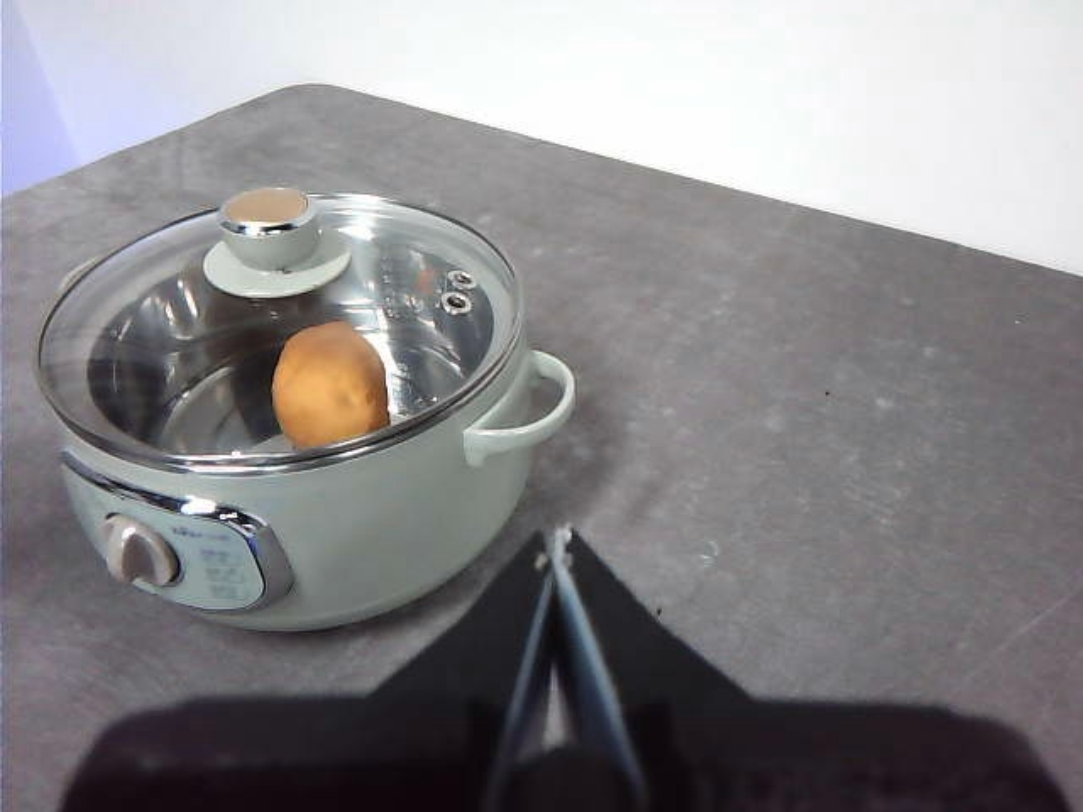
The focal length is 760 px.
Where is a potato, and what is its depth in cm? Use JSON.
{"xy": [330, 386], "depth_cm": 40.7}
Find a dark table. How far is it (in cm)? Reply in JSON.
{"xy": [813, 408], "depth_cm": 55.4}
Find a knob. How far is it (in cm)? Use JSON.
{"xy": [268, 225], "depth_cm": 35.7}
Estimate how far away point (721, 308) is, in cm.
65.0
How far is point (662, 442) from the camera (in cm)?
52.7
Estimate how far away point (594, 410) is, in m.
0.550
